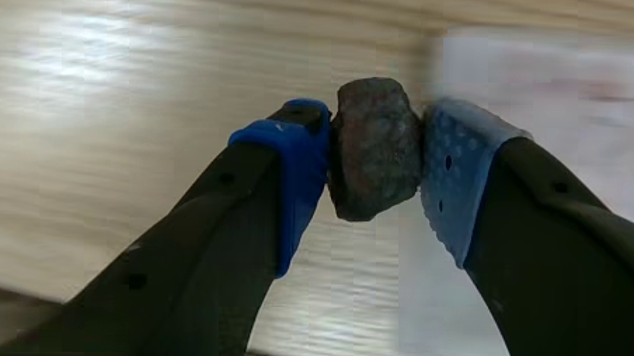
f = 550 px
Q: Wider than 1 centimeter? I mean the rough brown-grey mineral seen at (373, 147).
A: yes
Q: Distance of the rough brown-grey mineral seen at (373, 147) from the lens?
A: ~12.6 centimeters
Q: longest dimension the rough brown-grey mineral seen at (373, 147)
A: ~3.3 centimeters
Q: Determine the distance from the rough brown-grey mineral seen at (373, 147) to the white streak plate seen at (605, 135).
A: ~4.7 centimeters
